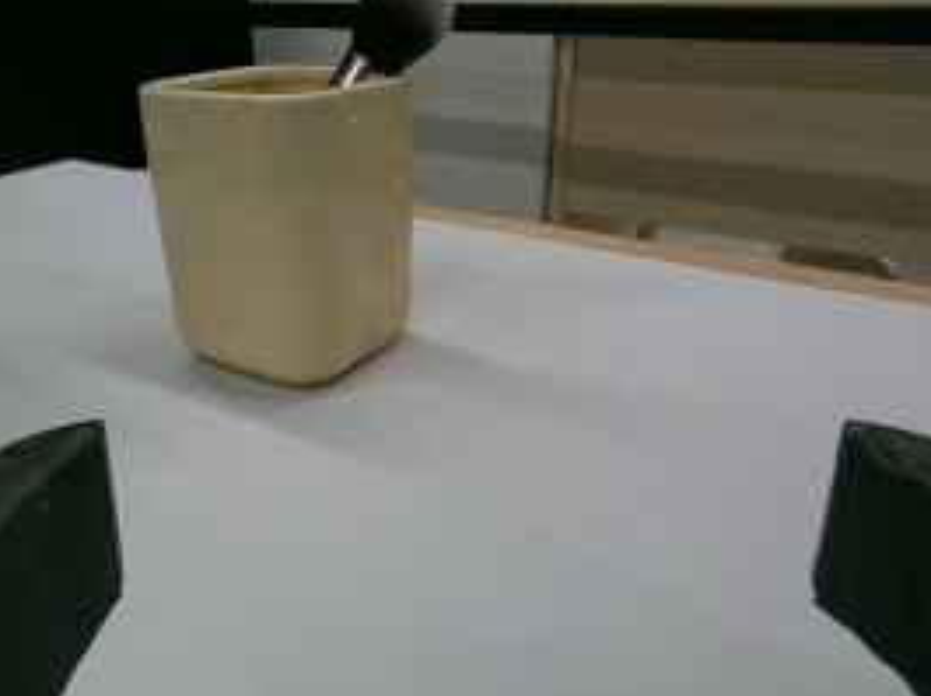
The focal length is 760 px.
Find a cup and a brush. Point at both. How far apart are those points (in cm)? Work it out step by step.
Cup: pixel (278, 148), depth: about 24.9 cm
Brush: pixel (386, 36), depth: about 27.7 cm
Difference across the image: about 6.2 cm
Depth difference = 27.7 - 24.9 = 2.8 cm
Distance = sqrt(difference across the image^2 + depth difference^2) = sqrt(6.2^2 + 2.8^2) = 6.8 cm
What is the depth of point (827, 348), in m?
0.326
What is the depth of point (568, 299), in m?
0.380
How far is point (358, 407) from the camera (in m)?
0.290
